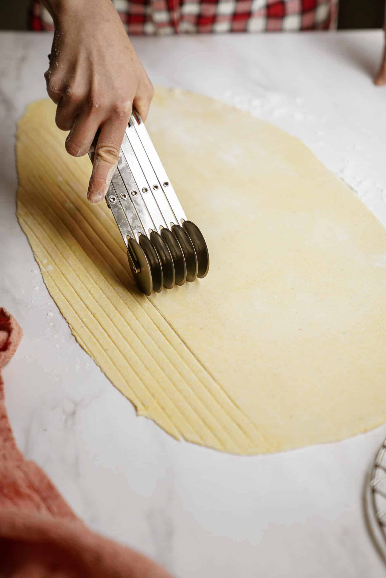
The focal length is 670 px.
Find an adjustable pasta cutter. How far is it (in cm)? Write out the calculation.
Pixel: (152, 217)
Edges: (133, 111), (176, 284)
Size in pixels = √((176 − 133)² + (284 − 111)²) = 178 px
Physical size ≈ 15.1 cm
Distance = focal length × physical size ÷ size in pixels = 670 × 15.1 ÷ 178 = 56.8 cm
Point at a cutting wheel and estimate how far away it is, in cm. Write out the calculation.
Pixel: (164, 259)
Edges: (155, 231), (172, 287)
Size in pixels = √((172 − 155)² + (287 − 231)²) = 59 px
Physical size ≈ 4.8 cm
Distance = focal length × physical size ÷ size in pixels = 670 × 4.8 ÷ 59 = 54.5 cm
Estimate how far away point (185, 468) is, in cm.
48.7
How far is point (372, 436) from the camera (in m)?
0.506
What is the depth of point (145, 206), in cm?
56.3
